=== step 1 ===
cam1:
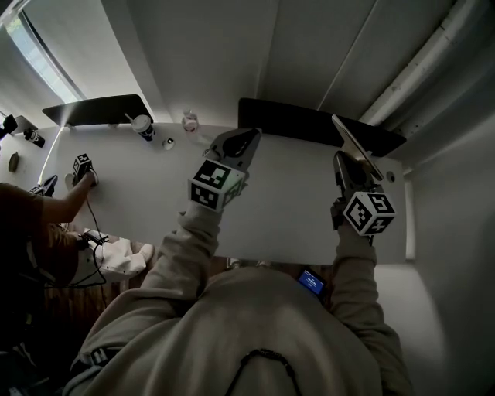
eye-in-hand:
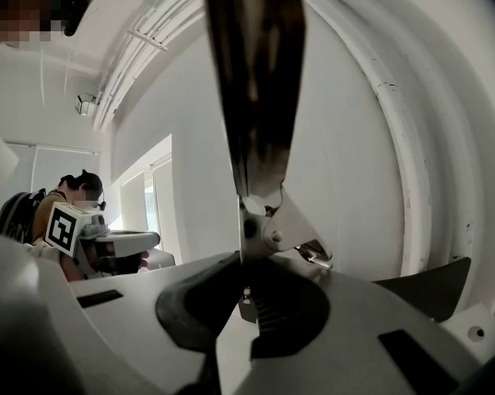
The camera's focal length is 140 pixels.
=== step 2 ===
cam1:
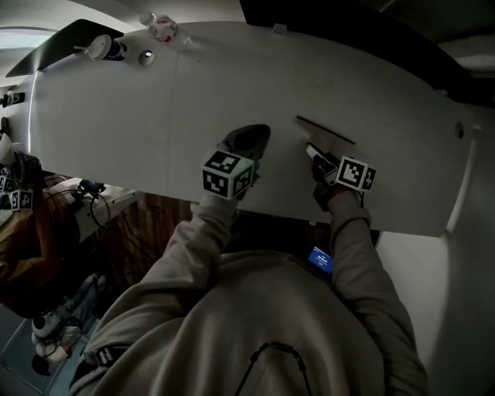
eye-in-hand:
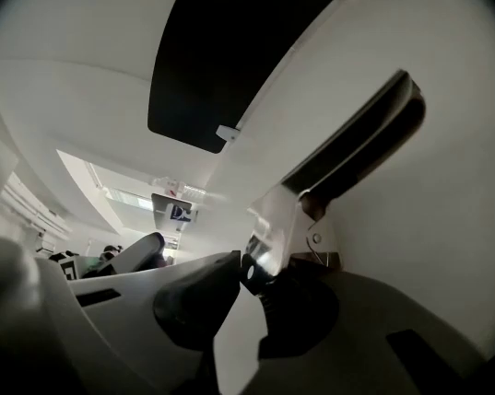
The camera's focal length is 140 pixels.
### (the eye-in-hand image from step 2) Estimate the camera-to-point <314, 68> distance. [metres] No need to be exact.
0.15 meters

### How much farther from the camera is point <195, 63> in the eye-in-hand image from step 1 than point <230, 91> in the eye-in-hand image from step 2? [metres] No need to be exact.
0.54 meters

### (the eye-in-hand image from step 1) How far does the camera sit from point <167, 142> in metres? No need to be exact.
0.98 meters

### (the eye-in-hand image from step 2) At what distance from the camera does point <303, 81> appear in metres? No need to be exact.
0.17 meters

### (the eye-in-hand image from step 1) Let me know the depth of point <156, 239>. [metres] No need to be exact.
0.22 meters

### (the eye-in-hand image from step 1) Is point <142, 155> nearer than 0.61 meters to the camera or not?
No

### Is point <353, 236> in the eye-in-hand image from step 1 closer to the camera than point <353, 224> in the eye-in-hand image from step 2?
No

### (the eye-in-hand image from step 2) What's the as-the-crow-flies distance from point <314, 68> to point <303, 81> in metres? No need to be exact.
0.03 meters

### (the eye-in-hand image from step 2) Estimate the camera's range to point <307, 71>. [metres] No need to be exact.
0.16 meters

